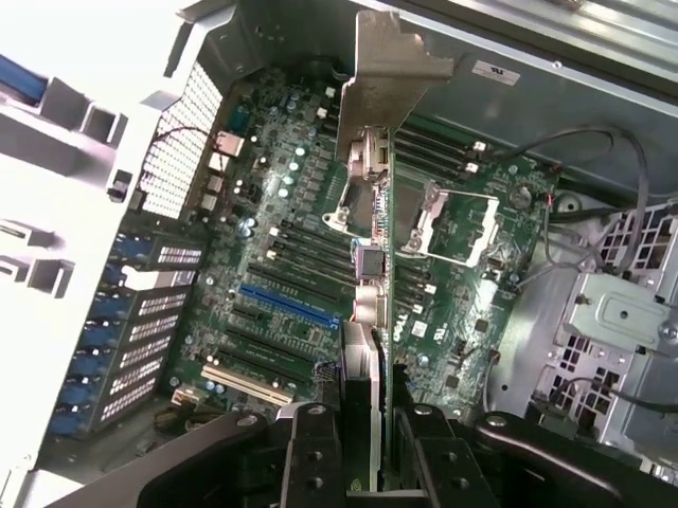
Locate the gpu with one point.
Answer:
[380,245]

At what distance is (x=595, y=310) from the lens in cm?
30.4

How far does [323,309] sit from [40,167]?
0.315 metres

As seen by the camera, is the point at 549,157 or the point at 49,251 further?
the point at 49,251

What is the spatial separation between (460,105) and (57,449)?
38.4cm

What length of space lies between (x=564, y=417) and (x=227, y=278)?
30.3cm

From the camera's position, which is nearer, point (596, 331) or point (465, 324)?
point (596, 331)

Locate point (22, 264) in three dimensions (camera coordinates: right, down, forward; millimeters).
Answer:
(-302, 5, 395)

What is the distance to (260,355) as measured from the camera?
388mm

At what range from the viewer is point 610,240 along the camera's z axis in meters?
0.383

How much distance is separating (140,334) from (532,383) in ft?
1.155

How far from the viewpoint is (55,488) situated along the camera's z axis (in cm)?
24.5

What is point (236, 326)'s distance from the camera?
389mm

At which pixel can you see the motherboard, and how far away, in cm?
(265, 245), 38.8 cm

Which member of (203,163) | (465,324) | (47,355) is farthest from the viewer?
(465,324)

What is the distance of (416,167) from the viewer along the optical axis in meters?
0.387

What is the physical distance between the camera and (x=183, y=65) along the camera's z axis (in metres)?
0.257

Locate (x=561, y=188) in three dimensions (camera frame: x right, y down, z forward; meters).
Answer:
(0.215, -0.068, 0.397)

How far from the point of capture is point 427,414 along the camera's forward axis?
0.109 metres
